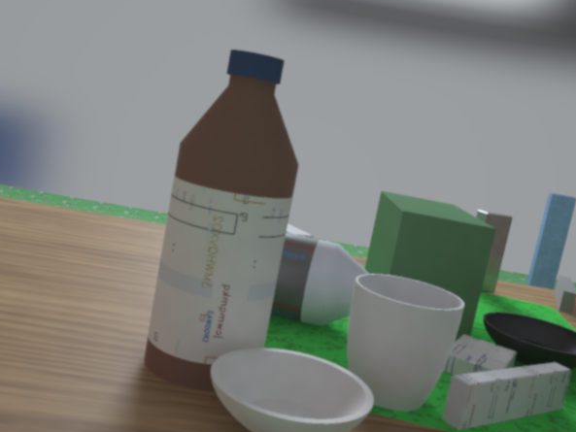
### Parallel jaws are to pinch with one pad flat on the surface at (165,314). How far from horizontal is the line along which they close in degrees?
roughly 0°

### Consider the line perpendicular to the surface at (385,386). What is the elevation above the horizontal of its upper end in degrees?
roughly 16°

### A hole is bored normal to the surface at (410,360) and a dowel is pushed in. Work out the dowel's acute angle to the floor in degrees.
roughly 8°

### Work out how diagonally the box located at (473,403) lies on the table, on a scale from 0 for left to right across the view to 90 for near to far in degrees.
roughly 34°

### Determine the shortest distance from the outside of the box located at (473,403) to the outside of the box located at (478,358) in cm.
roughly 2 centimetres

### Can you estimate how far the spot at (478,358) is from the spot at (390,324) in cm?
roughly 12 centimetres

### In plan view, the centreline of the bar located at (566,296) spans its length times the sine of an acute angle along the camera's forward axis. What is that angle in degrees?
roughly 69°

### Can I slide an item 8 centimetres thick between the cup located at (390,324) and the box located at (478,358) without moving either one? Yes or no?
no

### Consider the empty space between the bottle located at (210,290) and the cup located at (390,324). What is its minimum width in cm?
roughly 5 centimetres

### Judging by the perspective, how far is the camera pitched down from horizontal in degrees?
roughly 9°

